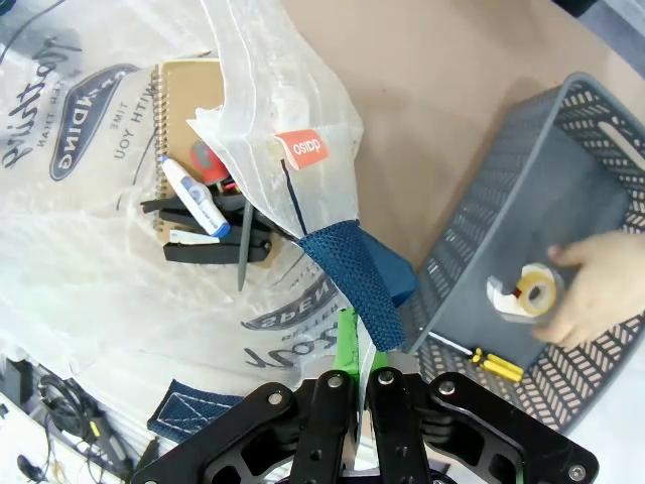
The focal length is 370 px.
Which of the spot at pixel (371, 307) and the spot at pixel (496, 289) is at the front, depth-wise? Tell me briefly.

The spot at pixel (371, 307) is closest.

Which of the spot at pixel (491, 41) and the spot at pixel (516, 256) is at the front, depth-wise? Tell me briefly.

The spot at pixel (491, 41) is closest.

Estimate how far from the lens the spot at pixel (608, 227) is. Tell me briefly.

362 mm.

Estimate how far from the lens the spot at pixel (512, 393) is. Tell me briefly.

402 mm.

Tell me how far into the scene the spot at pixel (540, 182) sits, measured from the camera. Tell me briefly.

It's roughly 357 mm from the lens.

Please estimate how far the spot at pixel (516, 256) lies from the spot at pixel (540, 182). Tell me briefly.

I'd say 91 mm.

